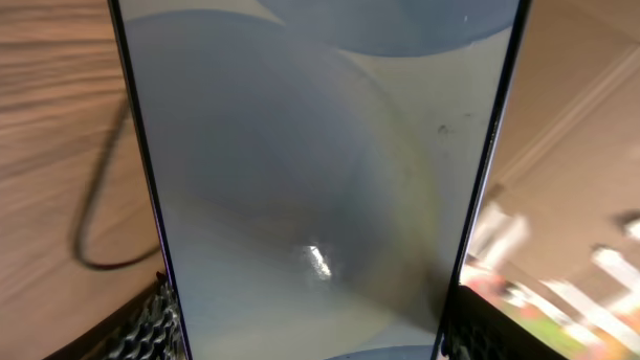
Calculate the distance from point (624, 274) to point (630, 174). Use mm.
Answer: ~275 millimeters.
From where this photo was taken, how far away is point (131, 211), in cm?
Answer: ~29.4 centimeters.
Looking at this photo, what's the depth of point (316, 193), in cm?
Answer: ~7.5 centimeters.
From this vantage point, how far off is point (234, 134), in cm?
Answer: ~7.0 centimeters.
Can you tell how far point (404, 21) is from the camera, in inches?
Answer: ~2.4 inches.
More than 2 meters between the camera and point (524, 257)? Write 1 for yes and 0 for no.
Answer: 0
